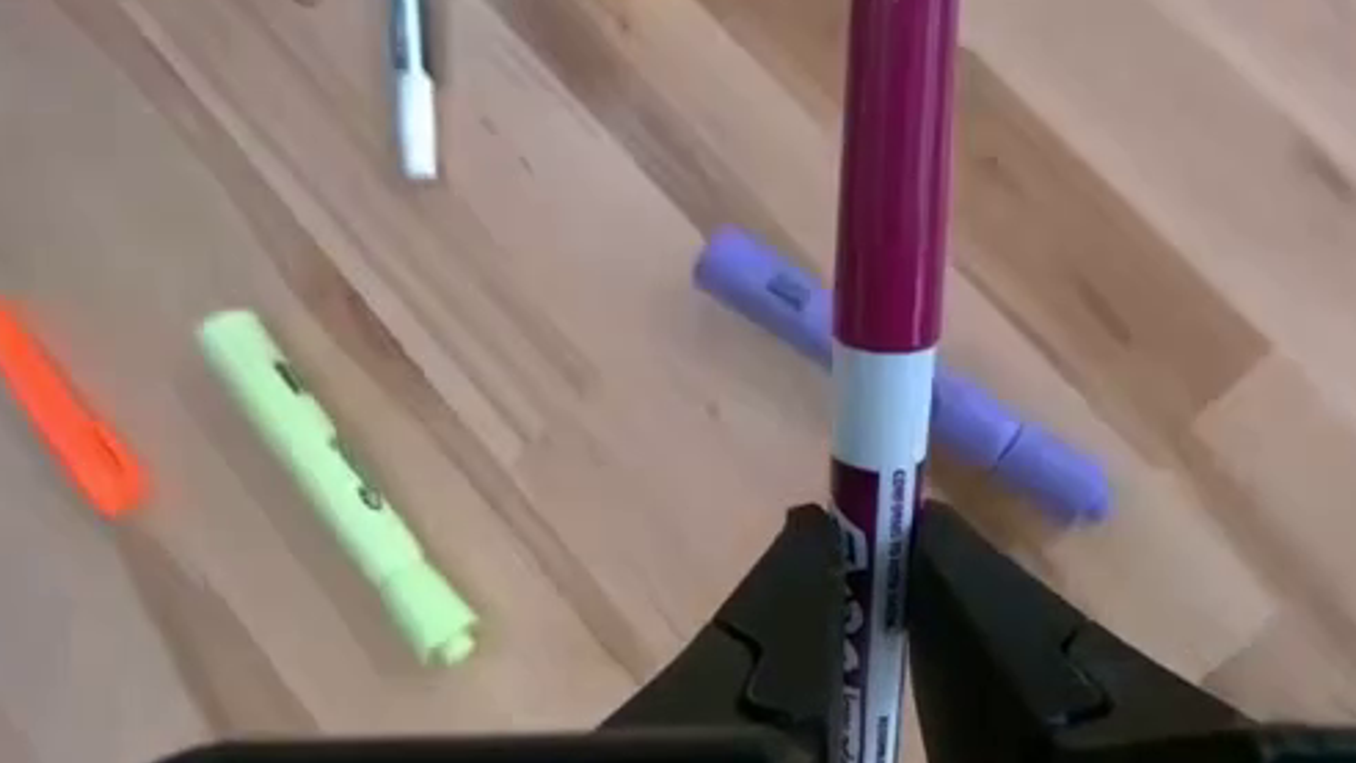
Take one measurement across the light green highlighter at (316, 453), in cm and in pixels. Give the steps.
True size ≈ 12.5 cm
Opposite edges: (216, 314), (465, 661)
Apparent size = √((465 - 216)² + (661 - 314)²) = 427 px
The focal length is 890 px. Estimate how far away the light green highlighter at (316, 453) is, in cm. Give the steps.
Distance from the camera = focal length × true size / apparent size = 890 × 12.5 / 427 = 26.1 cm
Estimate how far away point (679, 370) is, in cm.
25.1
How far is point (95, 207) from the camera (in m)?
0.284
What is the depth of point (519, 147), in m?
0.262
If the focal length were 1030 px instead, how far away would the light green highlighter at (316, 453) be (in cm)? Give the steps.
Distance from the camera = focal length × true size / apparent size = 1030 × 12.5 / 427 = 30.2 cm
